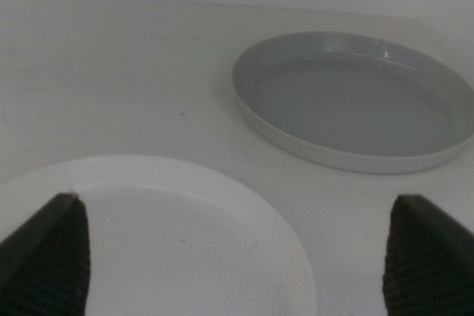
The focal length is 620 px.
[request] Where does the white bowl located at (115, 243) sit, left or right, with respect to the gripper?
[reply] left
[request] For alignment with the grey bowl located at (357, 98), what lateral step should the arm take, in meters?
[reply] right by 0.112 meters
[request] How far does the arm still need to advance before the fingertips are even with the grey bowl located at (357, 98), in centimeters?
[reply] about 36.5 centimeters
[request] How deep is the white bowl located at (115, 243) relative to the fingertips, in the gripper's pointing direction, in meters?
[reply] about 0.187 meters
